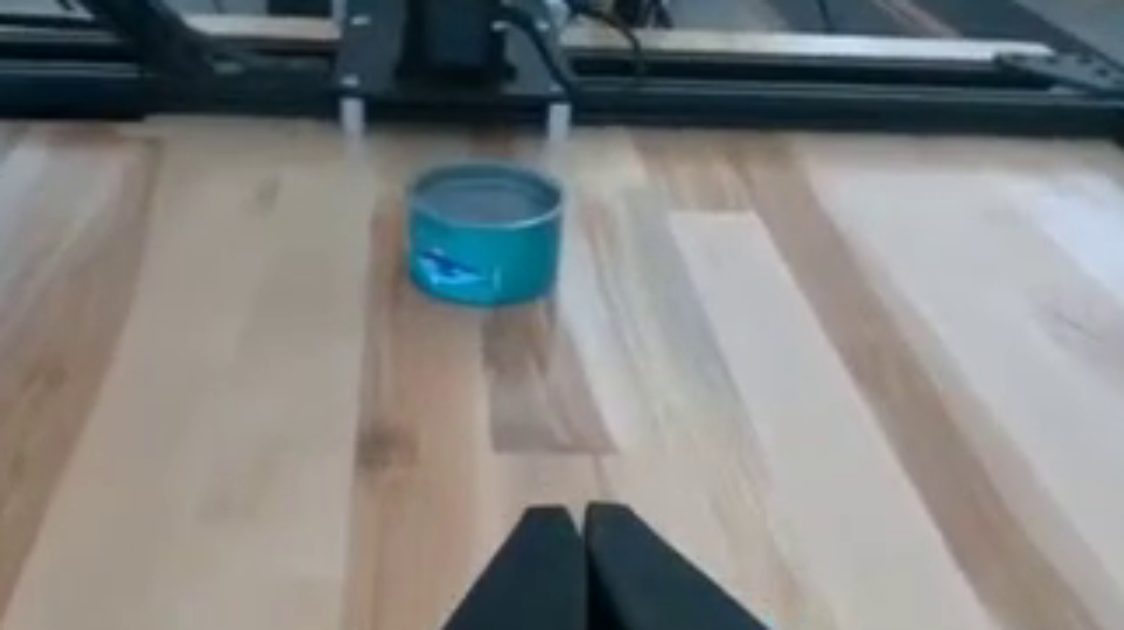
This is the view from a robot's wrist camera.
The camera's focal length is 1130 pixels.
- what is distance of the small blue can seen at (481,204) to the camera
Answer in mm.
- Approximately 459 mm.
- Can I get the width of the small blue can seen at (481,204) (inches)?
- About 2.4 in across.
